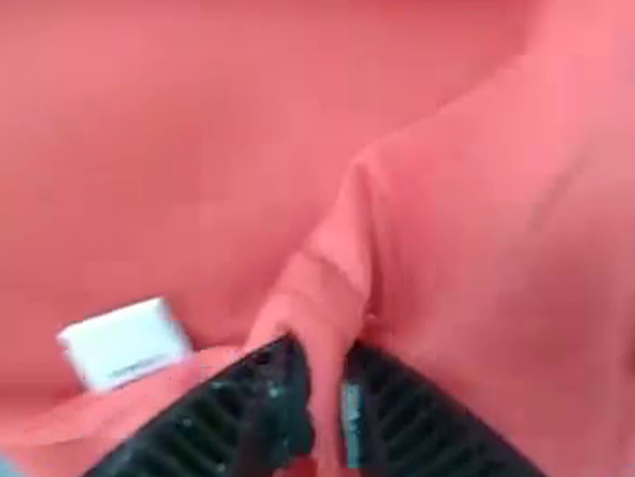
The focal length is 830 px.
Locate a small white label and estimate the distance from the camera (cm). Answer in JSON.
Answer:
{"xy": [124, 345], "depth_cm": 15.9}

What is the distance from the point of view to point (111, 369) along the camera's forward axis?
160 mm

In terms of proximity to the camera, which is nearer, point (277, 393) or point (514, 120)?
point (277, 393)

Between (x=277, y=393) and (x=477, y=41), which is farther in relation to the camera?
(x=477, y=41)

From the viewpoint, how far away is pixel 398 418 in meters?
0.12

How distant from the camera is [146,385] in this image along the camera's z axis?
159 mm

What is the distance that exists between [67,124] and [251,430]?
0.07 metres

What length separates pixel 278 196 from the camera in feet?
0.50

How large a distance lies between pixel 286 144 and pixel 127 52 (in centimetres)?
3.1

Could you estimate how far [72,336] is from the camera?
16.1 cm

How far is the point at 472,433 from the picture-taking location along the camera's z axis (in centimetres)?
11.0

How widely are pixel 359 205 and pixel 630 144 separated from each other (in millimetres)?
48

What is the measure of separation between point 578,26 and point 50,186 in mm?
96

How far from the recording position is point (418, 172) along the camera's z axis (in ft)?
0.49

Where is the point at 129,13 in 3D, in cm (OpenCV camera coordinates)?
(-3.2, -3.8, 14.4)

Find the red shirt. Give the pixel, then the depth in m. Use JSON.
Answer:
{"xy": [488, 172], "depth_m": 0.147}

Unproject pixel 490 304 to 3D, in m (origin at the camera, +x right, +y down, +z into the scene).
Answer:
(0.032, 0.012, 0.152)

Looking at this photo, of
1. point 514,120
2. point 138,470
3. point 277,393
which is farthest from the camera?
point 514,120

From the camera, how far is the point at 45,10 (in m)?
0.14
